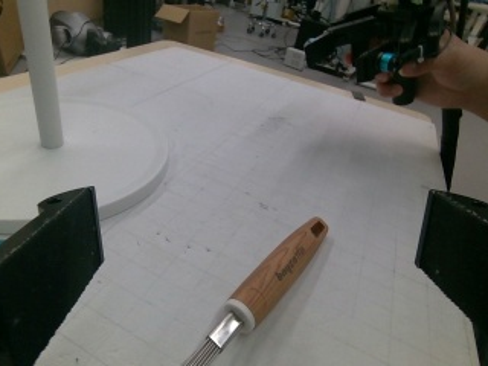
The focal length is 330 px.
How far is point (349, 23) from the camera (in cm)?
35.9
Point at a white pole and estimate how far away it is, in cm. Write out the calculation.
Position in the image: (34, 23)
Endpoints: (29, 75), (53, 72)
Apparent size = √((53 − 29)² + (75 − 72)²) = 24 px
True size ≈ 1.8 cm
Distance = focal length × true size ÷ apparent size = 330 × 1.8 ÷ 24 = 24.8 cm
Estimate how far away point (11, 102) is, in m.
0.348
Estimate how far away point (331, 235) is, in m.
0.273
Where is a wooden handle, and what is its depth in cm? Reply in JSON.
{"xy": [260, 292], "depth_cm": 18.8}
